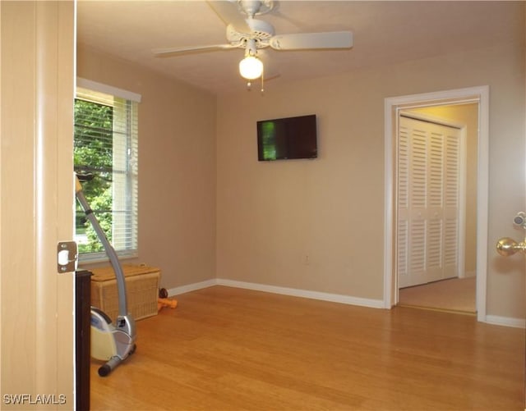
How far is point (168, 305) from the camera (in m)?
4.289
